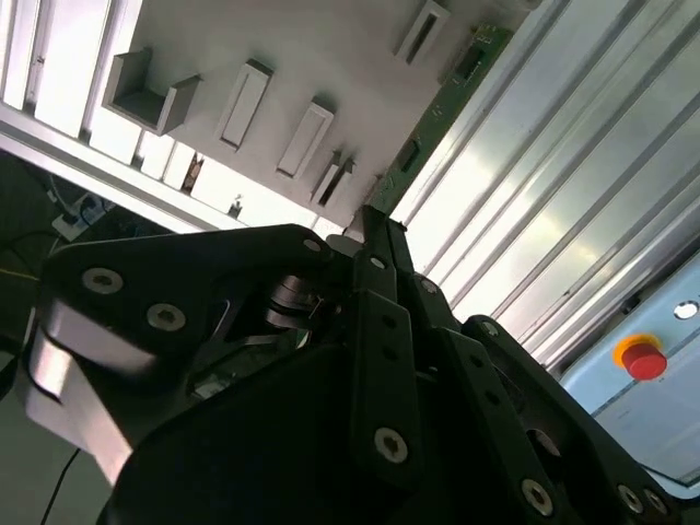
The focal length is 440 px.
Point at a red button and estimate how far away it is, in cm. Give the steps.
Position in the image: (645, 363)
Edge pixels: (630, 348), (659, 376)
Span in pixels = √((659 − 630)² + (376 − 348)²) = 40 px
Actual span ≈ 3.0 cm
Depth = focal length × actual span / span in pixels = 440 × 3.0 / 40 = 33.0 cm
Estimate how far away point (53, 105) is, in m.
0.305
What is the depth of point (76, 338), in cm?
7.0
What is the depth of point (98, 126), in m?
0.311
